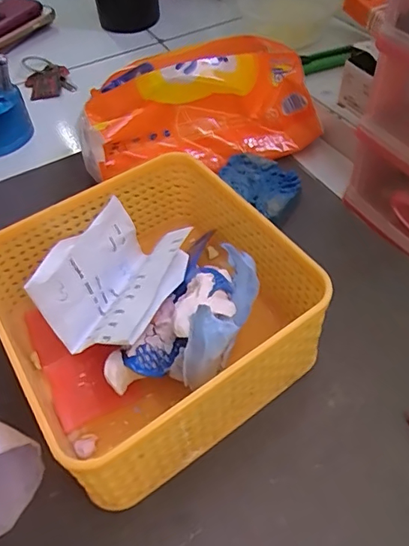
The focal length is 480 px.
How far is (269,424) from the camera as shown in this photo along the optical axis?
23.9 centimetres

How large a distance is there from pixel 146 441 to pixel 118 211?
12.2cm

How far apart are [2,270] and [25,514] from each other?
11.3 centimetres

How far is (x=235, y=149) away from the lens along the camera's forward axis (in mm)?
339

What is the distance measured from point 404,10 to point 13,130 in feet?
0.986

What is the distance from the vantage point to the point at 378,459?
226mm

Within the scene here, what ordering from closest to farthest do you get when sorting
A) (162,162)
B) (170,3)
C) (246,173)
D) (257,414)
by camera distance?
(257,414), (162,162), (246,173), (170,3)

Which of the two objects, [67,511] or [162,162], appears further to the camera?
[162,162]

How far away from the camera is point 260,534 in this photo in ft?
0.697

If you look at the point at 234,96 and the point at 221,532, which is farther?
the point at 234,96

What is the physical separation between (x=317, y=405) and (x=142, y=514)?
0.092m

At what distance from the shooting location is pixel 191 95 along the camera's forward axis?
1.059 ft

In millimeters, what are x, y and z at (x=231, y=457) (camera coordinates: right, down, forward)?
(12, 83, 231)

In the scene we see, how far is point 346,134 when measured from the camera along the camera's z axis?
356 mm

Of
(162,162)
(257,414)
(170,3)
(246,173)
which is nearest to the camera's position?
(257,414)

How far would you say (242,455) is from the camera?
0.760 feet

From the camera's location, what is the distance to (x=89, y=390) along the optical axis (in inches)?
9.47

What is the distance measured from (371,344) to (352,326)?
1.3cm

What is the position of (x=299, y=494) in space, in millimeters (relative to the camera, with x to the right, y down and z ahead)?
(41, 94, 220)

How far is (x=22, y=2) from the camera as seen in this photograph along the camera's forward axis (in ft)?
1.635

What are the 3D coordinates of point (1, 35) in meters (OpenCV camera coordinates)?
(-0.210, -0.246, 0.468)

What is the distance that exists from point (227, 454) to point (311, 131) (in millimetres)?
229

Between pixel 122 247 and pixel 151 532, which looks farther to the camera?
pixel 122 247
